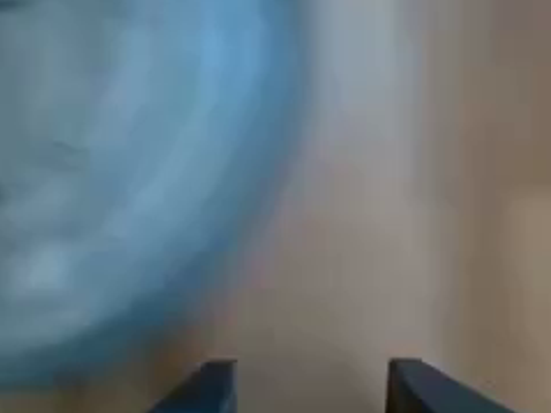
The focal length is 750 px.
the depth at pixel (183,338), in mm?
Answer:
About 114 mm.
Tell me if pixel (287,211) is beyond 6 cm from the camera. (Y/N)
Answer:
Y.
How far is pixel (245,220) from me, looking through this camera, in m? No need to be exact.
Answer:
It's roughly 0.12 m from the lens.
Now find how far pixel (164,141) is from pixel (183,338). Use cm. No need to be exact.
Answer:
roughly 3 cm
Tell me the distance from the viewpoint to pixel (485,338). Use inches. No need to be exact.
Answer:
About 5 in.
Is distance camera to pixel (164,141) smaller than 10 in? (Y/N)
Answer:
Y.
